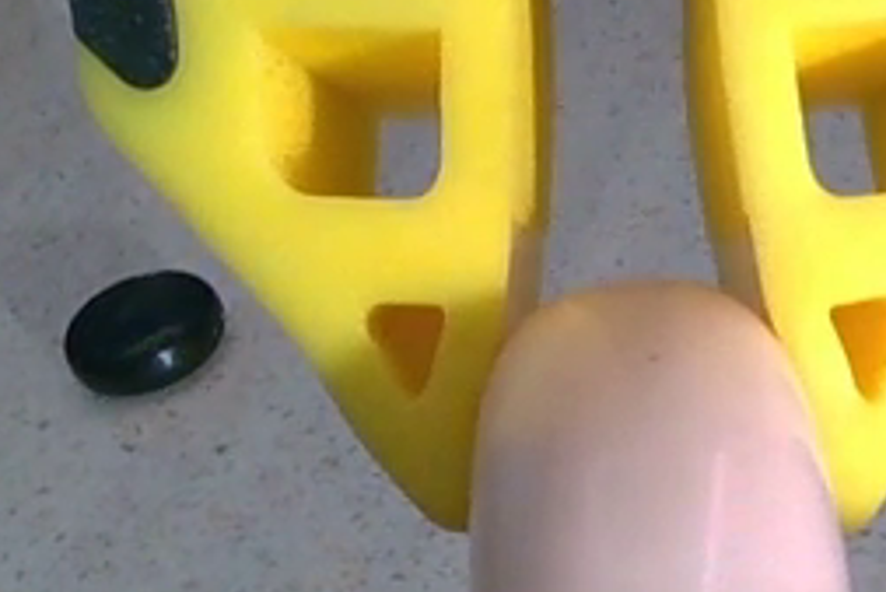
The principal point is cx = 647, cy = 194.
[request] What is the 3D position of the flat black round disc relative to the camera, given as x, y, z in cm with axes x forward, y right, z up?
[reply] (41.6, -15.4, -4.3)
